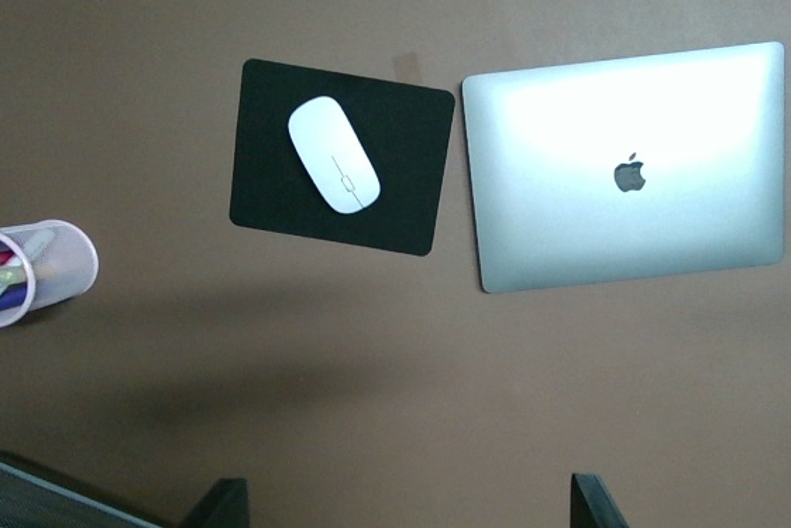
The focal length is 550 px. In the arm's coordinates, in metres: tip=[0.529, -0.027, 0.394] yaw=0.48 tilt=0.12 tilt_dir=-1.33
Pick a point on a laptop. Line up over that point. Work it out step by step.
Laptop: at (619, 168)
Spot straight below the gripper: (448, 260)
Error right in the picture ≈ 0.169 m
Error up in the picture ≈ 0.088 m
Picture right, in the arm's axes = (cos(yaw), sin(yaw)) = (cos(0.48), sin(0.48)) = (0.887, 0.462)
Picture up, in the arm's axes = (-sin(yaw), cos(yaw)) = (-0.462, 0.887)
Move = error right · picture right + error up · picture up = 0.169 · (0.887, 0.462) + 0.088 · (-0.462, 0.887) = (0.109, 0.156) m
New position = tip + move = (0.529, -0.027) + (0.109, 0.156) = (0.638, 0.129) m
Distance to move = √(0.109² + 0.156²) = 0.190 m
Lined up to begin with (within 0.02 m)? 0.190 ≥ 0.02, so no
